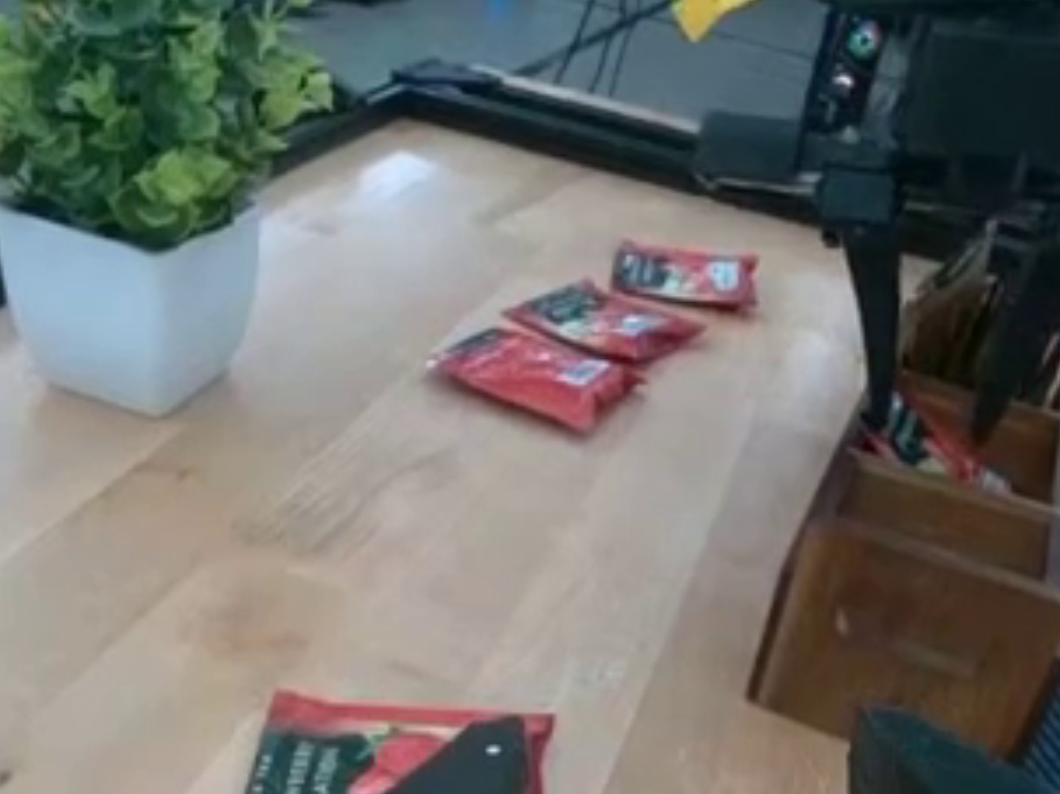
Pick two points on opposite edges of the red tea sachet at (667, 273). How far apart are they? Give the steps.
True span ≈ 7.7 cm
Edge pixels: (613, 267), (755, 284)
Apparent span = √((755 - 613)² + (284 - 267)²) = 143 px
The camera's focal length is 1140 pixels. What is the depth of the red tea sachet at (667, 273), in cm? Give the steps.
Distance from the camera = focal length · true span / apparent span = 1140 · 7.7 / 143 = 61.4 cm
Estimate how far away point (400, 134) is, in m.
0.73
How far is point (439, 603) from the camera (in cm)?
35.6
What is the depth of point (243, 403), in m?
0.43
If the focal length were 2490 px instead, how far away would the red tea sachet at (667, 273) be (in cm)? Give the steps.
Distance from the camera = focal length · true span / apparent span = 2490 · 7.7 / 143 = 134.1 cm
